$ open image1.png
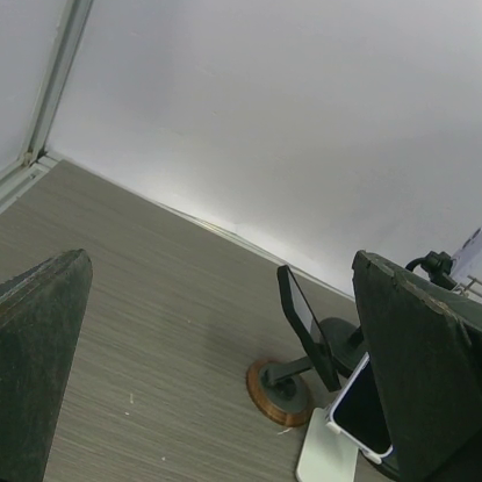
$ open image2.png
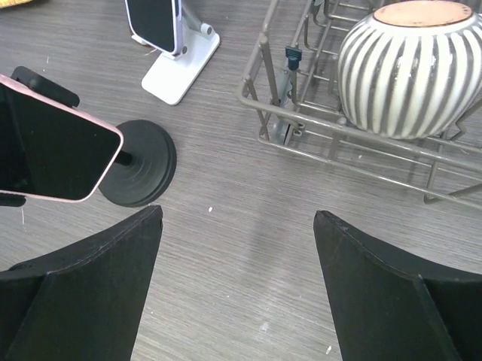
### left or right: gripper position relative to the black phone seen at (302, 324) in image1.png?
left

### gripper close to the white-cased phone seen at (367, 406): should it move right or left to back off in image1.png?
left

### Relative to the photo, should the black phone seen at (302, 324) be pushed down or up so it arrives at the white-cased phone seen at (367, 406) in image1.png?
down

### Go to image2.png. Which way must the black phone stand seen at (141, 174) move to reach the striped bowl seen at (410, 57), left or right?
right

